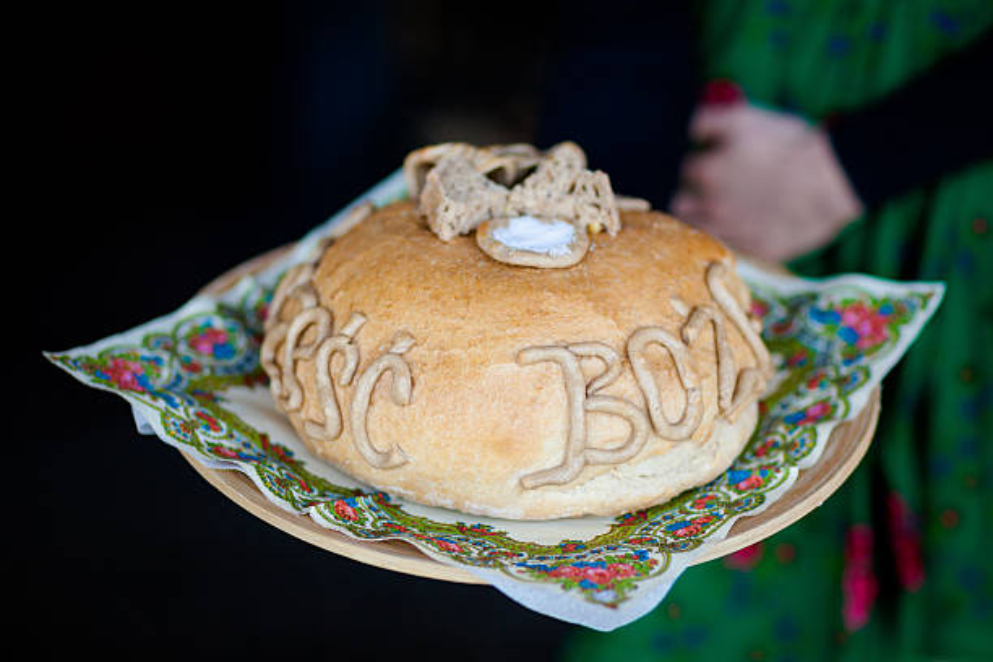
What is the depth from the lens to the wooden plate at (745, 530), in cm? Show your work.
Edges: (199, 290), (865, 452)
Physical size across the line of sight ≈ 35.0 cm
Apparent size = √((865 - 199)² + (452 - 290)²) = 685 px
Focal length ≈ 1410 px
Distance from the camera = focal length × physical size / apparent size = 1410 × 35.0 / 685 = 72.0 cm
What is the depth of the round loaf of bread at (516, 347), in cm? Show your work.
Edges: (262, 353), (771, 373)
Physical size across the line of sight ≈ 27.4 cm
Apparent size = √((771 - 262)² + (373 - 353)²) = 509 px
Distance from the camera = focal length × physical size / apparent size = 1410 × 27.4 / 509 = 75.9 cm
